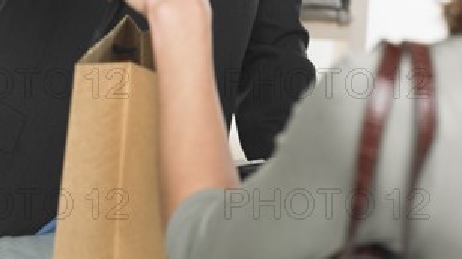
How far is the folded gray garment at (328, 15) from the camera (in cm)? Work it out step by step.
Endpoints: (301, 14), (349, 17)
Physical size ≈ 13.8 cm
Size in pixels = √((349 − 301)² + (17 − 14)²) = 48 px
Focal length ≈ 1190 px
Depth = focal length × physical size / size in pixels = 1190 × 13.8 / 48 = 342.1 cm
